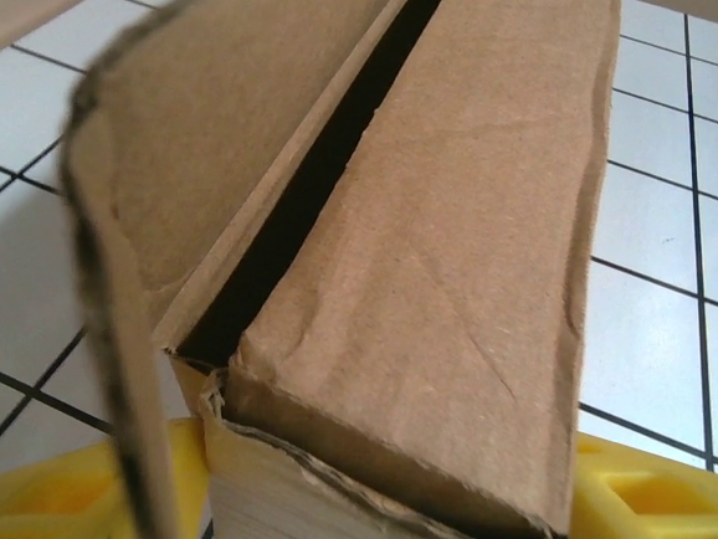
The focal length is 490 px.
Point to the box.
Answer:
[454,214]

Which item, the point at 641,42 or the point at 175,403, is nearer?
the point at 175,403

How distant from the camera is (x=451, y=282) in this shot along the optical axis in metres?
0.080

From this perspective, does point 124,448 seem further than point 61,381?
No

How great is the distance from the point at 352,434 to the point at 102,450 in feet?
0.137

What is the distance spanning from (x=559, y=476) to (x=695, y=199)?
35.9cm

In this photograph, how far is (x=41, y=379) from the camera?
0.219 m

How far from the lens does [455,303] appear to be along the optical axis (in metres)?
0.077

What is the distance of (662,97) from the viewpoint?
1.373 ft

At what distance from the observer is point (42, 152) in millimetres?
297

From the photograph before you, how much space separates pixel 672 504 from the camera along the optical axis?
0.232ft

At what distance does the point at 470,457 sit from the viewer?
0.066 m

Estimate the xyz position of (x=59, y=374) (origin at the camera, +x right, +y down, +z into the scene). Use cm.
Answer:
(-13.7, 4.8, 22.1)

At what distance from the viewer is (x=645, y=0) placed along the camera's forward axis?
535 millimetres

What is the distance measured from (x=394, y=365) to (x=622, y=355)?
0.782 feet

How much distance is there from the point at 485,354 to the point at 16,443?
0.216 metres

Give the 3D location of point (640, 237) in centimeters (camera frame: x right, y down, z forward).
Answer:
(18.1, -2.0, 31.7)

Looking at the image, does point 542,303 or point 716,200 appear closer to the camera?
point 542,303
